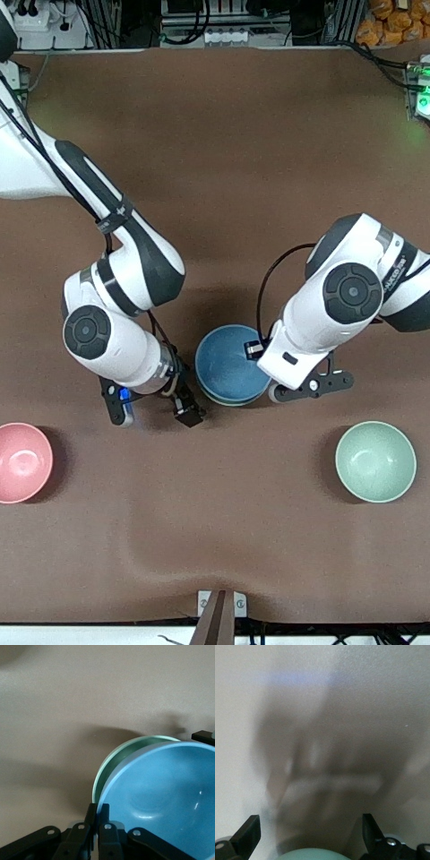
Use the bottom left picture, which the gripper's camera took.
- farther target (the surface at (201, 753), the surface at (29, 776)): the surface at (29, 776)
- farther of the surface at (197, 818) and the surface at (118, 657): the surface at (118, 657)
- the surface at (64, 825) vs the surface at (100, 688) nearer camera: the surface at (100, 688)
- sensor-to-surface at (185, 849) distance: 16.9 cm
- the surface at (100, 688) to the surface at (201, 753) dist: 13.4 cm
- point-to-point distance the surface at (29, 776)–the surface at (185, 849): 19.7 cm
